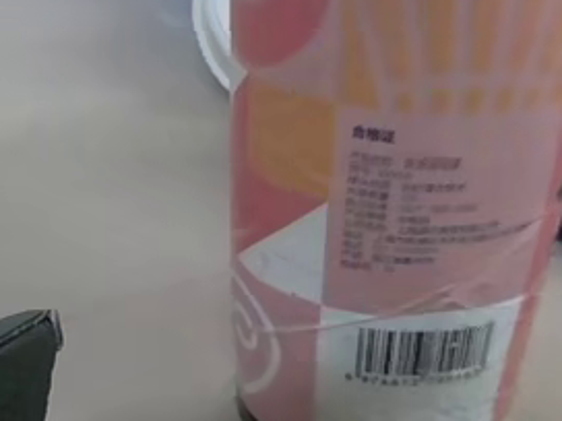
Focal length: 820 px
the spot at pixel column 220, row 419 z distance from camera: 18.5 centimetres
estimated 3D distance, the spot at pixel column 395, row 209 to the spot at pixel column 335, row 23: 3.2 centimetres
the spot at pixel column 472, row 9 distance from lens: 11.6 centimetres
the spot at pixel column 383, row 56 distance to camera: 12.1 centimetres
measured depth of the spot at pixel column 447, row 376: 15.3 centimetres
